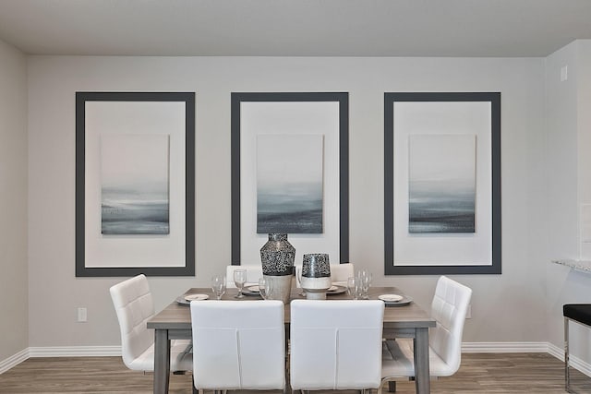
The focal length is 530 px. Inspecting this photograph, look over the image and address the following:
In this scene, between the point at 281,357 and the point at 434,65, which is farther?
the point at 434,65

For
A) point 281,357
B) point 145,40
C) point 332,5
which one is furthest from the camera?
point 145,40

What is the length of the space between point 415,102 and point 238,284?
2349 mm

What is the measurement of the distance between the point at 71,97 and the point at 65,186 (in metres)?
0.76

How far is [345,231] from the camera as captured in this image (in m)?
4.47

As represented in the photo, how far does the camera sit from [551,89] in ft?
14.5

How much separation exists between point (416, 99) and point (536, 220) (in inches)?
57.5

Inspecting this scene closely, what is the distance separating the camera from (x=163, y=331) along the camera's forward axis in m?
2.65

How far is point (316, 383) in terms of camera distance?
2.52m

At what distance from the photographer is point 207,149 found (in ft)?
14.7

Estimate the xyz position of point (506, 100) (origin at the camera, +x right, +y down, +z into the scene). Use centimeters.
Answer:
(181, -83, 452)

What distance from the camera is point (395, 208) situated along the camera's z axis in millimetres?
4492

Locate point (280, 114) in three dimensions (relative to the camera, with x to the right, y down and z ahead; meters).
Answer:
(-0.13, -0.70, 4.48)

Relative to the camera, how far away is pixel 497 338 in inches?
177

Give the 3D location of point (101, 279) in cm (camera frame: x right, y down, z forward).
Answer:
(-164, 69, 444)

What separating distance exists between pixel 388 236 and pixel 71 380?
270 centimetres

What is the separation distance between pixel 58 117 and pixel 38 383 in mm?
2123

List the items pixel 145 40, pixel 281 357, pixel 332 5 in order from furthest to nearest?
pixel 145 40, pixel 332 5, pixel 281 357

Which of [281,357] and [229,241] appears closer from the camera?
[281,357]

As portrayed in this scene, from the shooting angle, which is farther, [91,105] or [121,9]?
[91,105]

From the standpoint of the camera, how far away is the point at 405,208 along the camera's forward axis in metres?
4.49

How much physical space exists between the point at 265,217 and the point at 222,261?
1.74 feet

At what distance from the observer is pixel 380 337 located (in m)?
2.46
